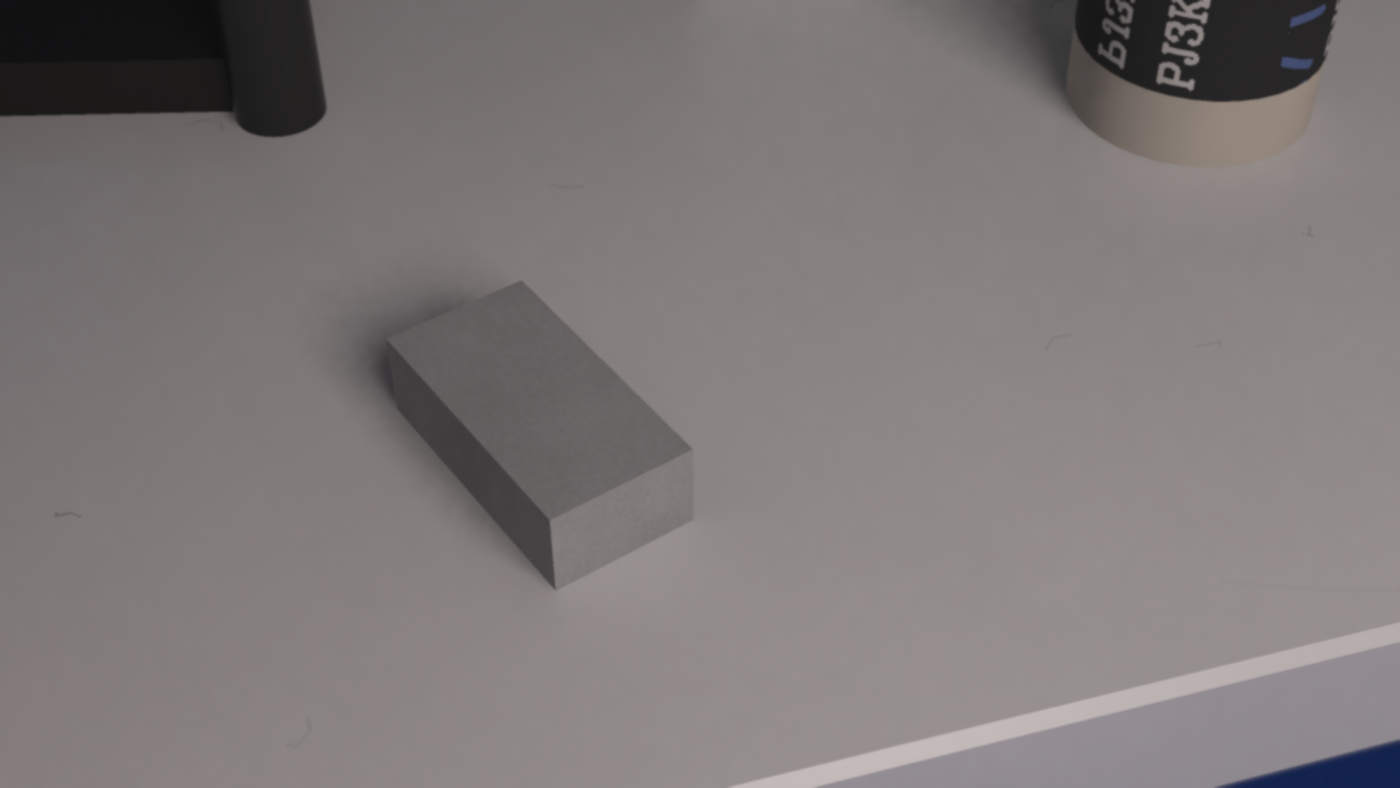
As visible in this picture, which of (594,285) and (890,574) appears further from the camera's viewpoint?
(594,285)

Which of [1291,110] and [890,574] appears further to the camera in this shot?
[1291,110]

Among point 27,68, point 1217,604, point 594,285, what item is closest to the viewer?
point 1217,604

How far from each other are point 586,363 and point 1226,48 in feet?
0.444

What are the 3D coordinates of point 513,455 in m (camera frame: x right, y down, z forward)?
(-0.028, 0.009, 0.295)

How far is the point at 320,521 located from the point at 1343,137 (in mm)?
211

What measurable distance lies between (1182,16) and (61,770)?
8.98 inches

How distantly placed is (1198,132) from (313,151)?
0.169 m

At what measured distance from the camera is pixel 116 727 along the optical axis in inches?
10.91

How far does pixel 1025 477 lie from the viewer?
1.026ft

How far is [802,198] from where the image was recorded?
367 millimetres

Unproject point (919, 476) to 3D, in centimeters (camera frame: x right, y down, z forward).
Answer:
(3.5, 1.3, 31.3)

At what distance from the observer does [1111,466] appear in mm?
314

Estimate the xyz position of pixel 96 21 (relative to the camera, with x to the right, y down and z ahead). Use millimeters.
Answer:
(-120, -74, 391)

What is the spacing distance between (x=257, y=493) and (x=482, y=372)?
0.041 meters

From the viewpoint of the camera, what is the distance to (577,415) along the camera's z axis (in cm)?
30.1

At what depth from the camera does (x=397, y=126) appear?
0.385 m

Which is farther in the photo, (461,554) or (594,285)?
(594,285)

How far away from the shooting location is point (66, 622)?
291 millimetres

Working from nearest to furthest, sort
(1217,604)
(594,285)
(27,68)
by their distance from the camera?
1. (1217,604)
2. (594,285)
3. (27,68)

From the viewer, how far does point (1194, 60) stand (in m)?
0.358

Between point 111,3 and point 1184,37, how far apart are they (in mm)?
211

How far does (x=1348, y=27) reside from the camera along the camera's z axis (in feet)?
1.344
